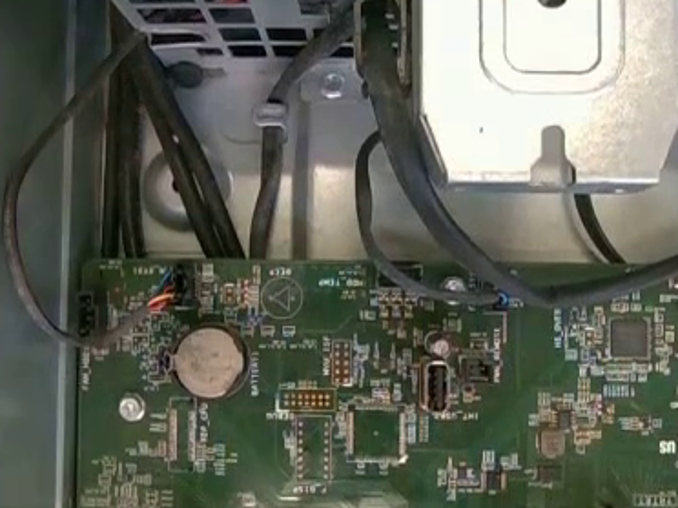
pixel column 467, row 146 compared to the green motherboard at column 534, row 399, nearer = Pixel column 467, row 146.
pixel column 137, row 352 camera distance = 0.214 m.
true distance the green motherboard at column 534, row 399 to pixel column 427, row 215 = 0.085 m.
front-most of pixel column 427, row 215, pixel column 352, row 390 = Pixel column 427, row 215.
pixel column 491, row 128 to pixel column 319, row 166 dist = 0.104 m.
